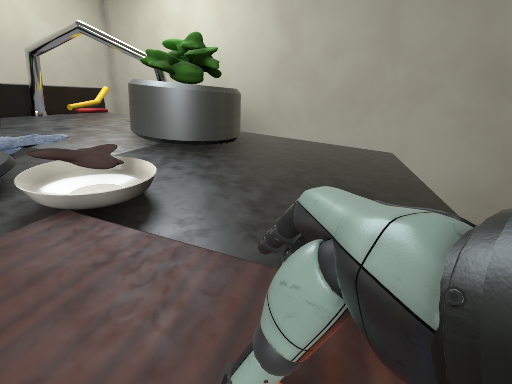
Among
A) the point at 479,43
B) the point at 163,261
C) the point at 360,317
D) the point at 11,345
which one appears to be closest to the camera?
the point at 360,317

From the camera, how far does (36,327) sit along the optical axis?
0.21 meters

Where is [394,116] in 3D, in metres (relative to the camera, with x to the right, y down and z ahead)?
(0.960, -0.523, 1.652)

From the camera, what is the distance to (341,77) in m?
1.66

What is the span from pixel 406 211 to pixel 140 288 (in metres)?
0.28

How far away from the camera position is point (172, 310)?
0.794ft

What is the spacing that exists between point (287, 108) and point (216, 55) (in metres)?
0.69

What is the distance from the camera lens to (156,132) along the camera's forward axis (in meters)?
0.99

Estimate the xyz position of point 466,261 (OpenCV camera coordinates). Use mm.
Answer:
(40, 13, 46)

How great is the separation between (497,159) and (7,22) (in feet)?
10.54

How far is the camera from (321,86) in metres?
1.72

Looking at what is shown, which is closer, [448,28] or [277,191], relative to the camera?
[277,191]

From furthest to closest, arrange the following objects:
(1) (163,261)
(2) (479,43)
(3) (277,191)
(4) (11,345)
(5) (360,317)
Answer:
(2) (479,43) → (3) (277,191) → (1) (163,261) → (4) (11,345) → (5) (360,317)

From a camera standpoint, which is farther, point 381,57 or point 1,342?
point 381,57

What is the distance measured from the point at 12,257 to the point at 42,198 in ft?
0.45

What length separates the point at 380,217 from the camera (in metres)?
0.07

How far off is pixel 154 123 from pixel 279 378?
104.4cm

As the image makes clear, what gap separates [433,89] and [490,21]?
1.326ft

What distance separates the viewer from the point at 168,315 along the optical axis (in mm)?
236

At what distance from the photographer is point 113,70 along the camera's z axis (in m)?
2.17

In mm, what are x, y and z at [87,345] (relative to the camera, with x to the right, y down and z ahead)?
(-144, 131, 203)

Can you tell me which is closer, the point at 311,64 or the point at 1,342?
the point at 1,342

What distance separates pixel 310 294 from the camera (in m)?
0.08
